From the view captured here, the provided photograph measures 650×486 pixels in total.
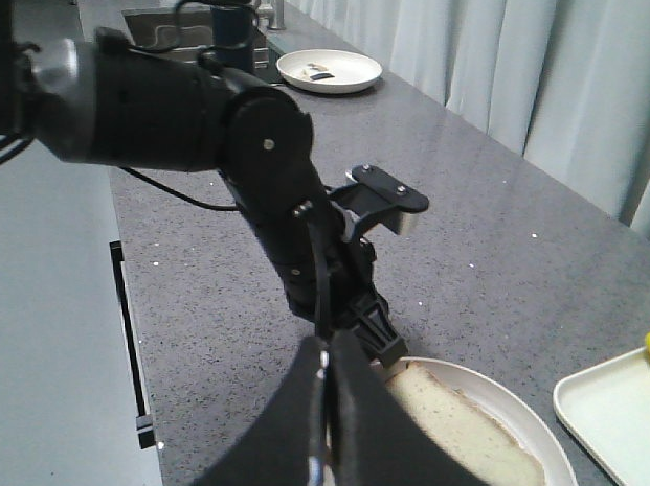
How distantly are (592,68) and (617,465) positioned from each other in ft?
1.710

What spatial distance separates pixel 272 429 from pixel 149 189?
0.677 meters

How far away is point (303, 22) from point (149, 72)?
4.464 ft

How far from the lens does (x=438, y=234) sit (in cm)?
65.8

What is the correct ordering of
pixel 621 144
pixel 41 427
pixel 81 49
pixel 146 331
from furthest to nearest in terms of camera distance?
pixel 41 427 > pixel 621 144 > pixel 146 331 > pixel 81 49

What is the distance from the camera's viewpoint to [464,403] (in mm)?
391

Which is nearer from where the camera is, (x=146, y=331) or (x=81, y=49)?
(x=81, y=49)

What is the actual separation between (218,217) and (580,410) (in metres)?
0.449

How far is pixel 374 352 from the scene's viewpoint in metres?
0.343

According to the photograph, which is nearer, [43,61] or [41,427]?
[43,61]

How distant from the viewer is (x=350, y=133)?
890 millimetres

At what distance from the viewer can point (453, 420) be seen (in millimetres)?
378

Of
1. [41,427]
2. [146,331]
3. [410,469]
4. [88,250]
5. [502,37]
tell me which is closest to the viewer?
[410,469]

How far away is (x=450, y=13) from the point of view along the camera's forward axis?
3.130 ft

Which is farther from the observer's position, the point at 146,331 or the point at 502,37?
the point at 502,37

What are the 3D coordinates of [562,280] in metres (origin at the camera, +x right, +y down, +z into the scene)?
(0.272, 0.043, 0.597)

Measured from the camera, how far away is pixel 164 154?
258 millimetres

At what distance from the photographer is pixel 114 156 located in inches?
9.77

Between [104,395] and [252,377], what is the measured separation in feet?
3.644

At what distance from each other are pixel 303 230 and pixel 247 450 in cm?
24.9

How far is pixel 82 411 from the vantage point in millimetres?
1352

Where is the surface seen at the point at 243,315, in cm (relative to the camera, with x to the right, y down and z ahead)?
(-8.2, 7.3, 52.1)

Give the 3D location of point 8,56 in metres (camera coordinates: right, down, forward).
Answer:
(-0.134, -0.079, 0.218)
